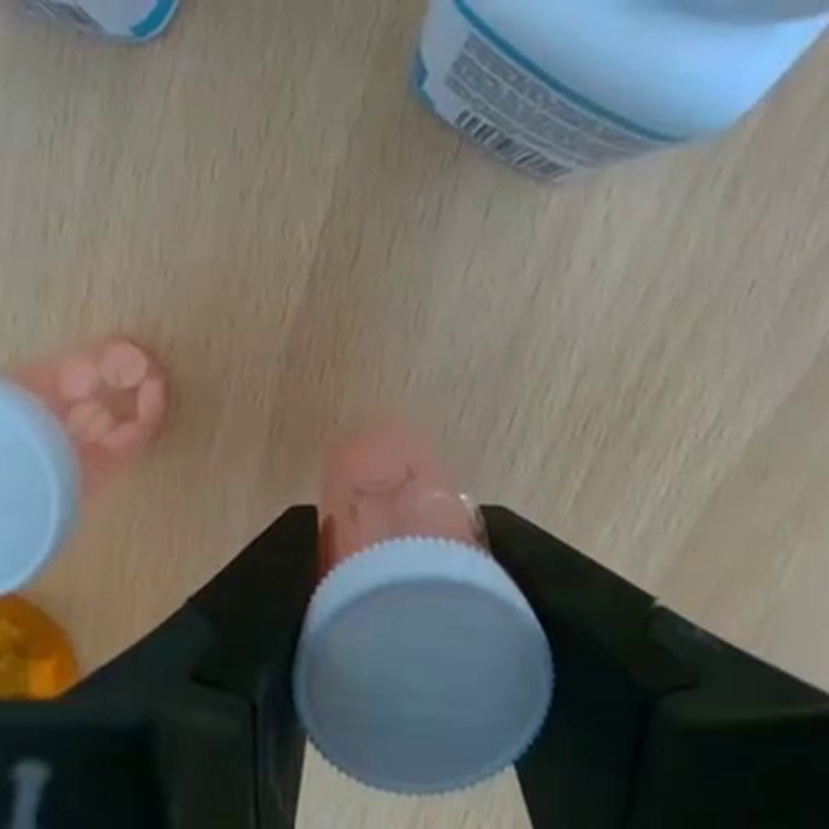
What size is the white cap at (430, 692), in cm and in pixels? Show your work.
Physical size ≈ 2.6 cm
Edges: (361, 554), (475, 781)
Size in pixels = √((475 - 361)² + (781 - 554)²) = 254 px
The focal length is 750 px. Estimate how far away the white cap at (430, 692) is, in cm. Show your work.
Depth = focal length × physical size / size in pixels = 750 × 2.6 / 254 = 7.7 cm
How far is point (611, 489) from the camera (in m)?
0.146
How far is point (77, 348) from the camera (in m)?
0.141
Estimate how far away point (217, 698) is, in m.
0.056
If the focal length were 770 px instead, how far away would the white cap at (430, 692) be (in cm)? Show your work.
Depth = focal length × physical size / size in pixels = 770 × 2.6 / 254 = 7.9 cm
